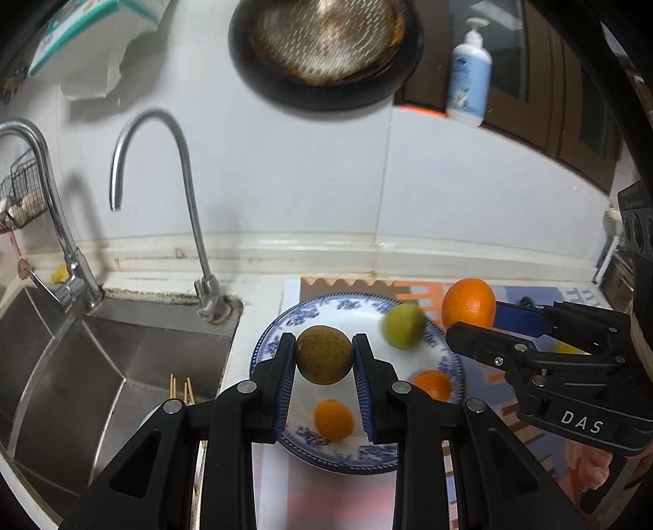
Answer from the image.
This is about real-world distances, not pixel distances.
> From pixel column 209, row 231, how far is pixel column 464, row 317? Use a full sentence.
Pixel column 209, row 231 and pixel column 464, row 317 sit about 13.9 inches from each other.
> How far away does pixel column 280, row 272 sit from the point where this was shot? Use a full sentence.
From the lens, pixel column 280, row 272 is about 14.7 inches away.
> What's the camera's distance to pixel column 464, row 317? Use a full sentence.
From the lens, pixel column 464, row 317 is about 5.0 inches away.
> What's the camera depth reading for pixel column 448, row 102? Use a full sentence.
In camera coordinates, pixel column 448, row 102 has a depth of 10.6 inches.
